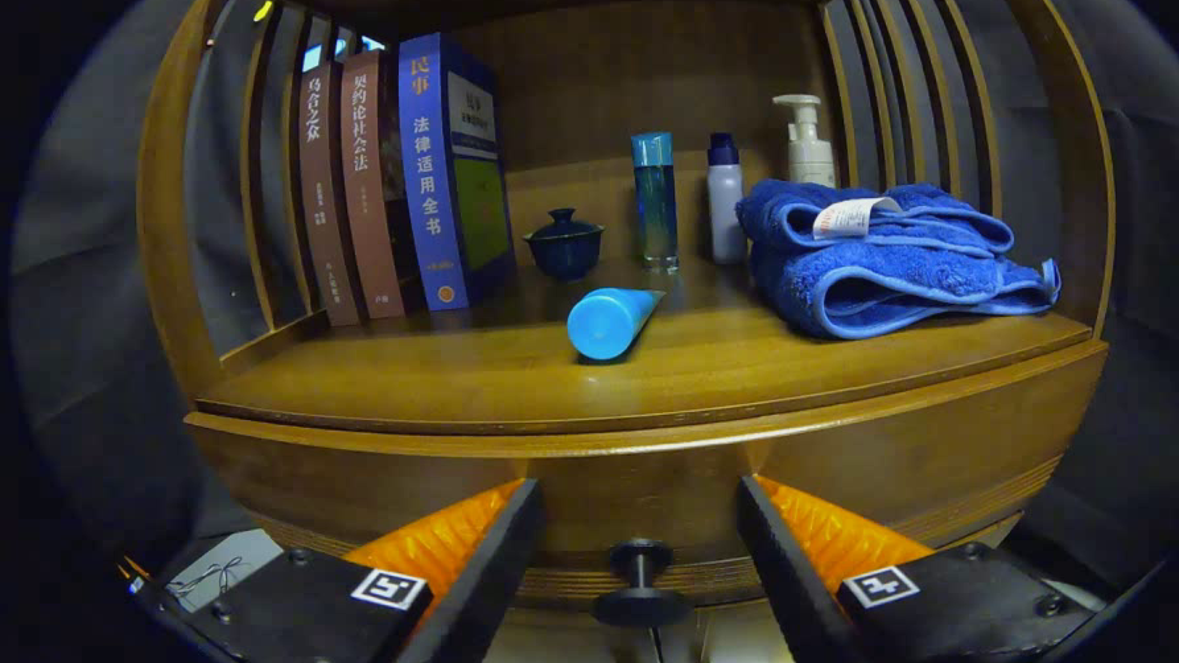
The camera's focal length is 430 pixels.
### Taking the white pump bottle @ <809, 149> as the fixed target, in which direction, right or left, must the blue tube @ <610, 312> travel within the frame?
right

### To get the white tag @ <845, 219> to the blue book @ <446, 83>, which way does it have to go in the frame: down or up?
up

### Tell me whether the blue tube @ <610, 312> has to head closer to the camera or farther from the camera to reach the white pump bottle @ <809, 149>.
farther

### Which direction on screen, down or up, brings the blue towel @ <939, 222> to the blue book @ <446, 83>?
up

### If the blue tube @ <610, 312> stays put, which way does the white tag @ <845, 219> go to reach it, right or left?
left

### To end up at the blue book @ <446, 83>, should the white tag @ <845, 219> be nudged left or right?
left

### The blue tube @ <610, 312> is fixed in place. Closer to the camera or farther from it: which way does the blue book @ <446, 83> have to go to reach it?
closer

### The blue book @ <446, 83> is the goal: which vertical direction on screen gets the blue tube @ <610, 312> there?
up

